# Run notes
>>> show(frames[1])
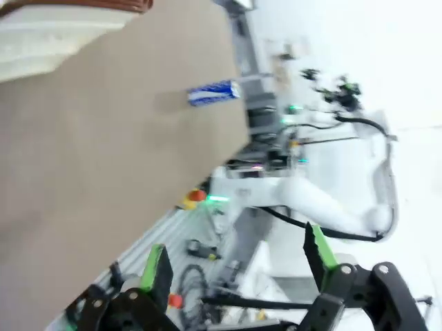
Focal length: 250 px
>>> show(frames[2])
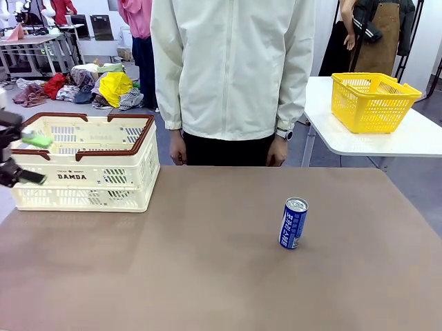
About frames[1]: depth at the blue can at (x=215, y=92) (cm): 62.3
